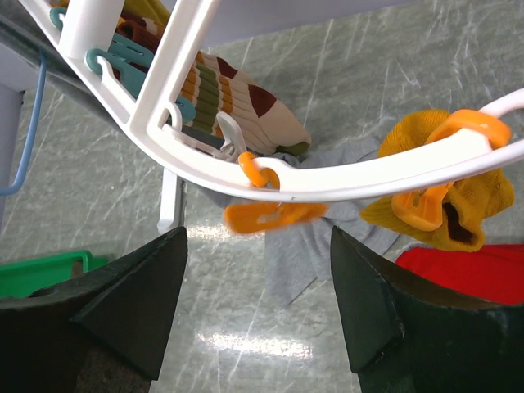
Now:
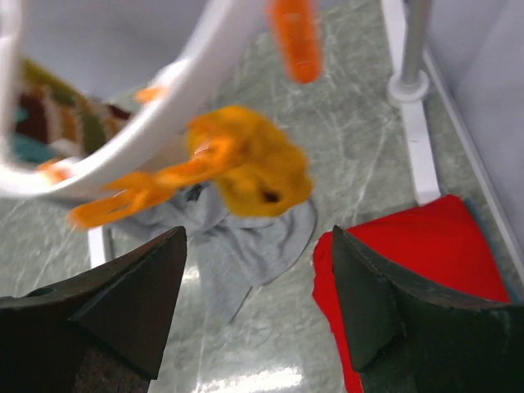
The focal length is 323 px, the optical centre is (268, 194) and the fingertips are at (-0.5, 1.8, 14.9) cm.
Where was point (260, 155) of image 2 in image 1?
[473, 186]
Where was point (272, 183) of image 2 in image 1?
[470, 221]
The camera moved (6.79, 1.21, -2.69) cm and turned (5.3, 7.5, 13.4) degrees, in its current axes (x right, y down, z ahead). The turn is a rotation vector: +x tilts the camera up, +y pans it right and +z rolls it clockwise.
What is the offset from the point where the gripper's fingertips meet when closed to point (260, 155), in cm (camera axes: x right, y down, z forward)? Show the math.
Same point in image 1: (473, 186)
Lens distortion: small
With the camera's turn undone = (473, 186) rotated by (-5.3, -7.5, -13.4) degrees = (414, 176)
Disparity in x = 414 - 260 = 154 px
Pixels from centre = 414 - 268 = 146 px
Depth = (focal length * move right - pixels from centre * move ahead) / disparity = (323 * 6.79 - 146 * (-2.69)) / 154 = (2193.17 - (-392.74)) / 154 = 2585.91 / 154 = 16.8 cm
Right of the camera = (x - centre x) * depth / focal length = (260 - 268) * 16.8 / 323 = -0.4 cm
Down from the camera = (y - centre y) * depth / focal length = (155 - 194) * 16.8 / 323 = -2.0 cm
Offset = (right, down, depth) - fingertips = (-0.4, -2.0, 16.8) - (-0.5, 1.8, 14.9) = (0.1, -3.8, 1.9) cm
Between the fingers? no
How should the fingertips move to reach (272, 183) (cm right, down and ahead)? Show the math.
Same point in image 1: (470, 221)
Lens distortion: small
With the camera's turn undone = (470, 221) rotated by (-5.3, -7.5, -13.4) degrees = (421, 208)
Disparity in x = 421 - 272 = 149 px
Pixels from centre = 421 - 268 = 153 px
Depth = (focal length * move right - pixels from centre * move ahead) / disparity = (323 * 6.79 - 153 * (-2.69)) / 149 = (2193.17 - (-411.57)) / 149 = 2604.74 / 149 = 17.5 cm
Right of the camera = (x - centre x) * depth / focal length = (272 - 268) * 17.5 / 323 = 0.2 cm
Down from the camera = (y - centre y) * depth / focal length = (183 - 194) * 17.5 / 323 = -0.6 cm
Offset = (right, down, depth) - fingertips = (0.2, -0.6, 17.5) - (-0.5, 1.8, 14.9) = (0.7, -2.4, 2.6) cm
Between the fingers? no
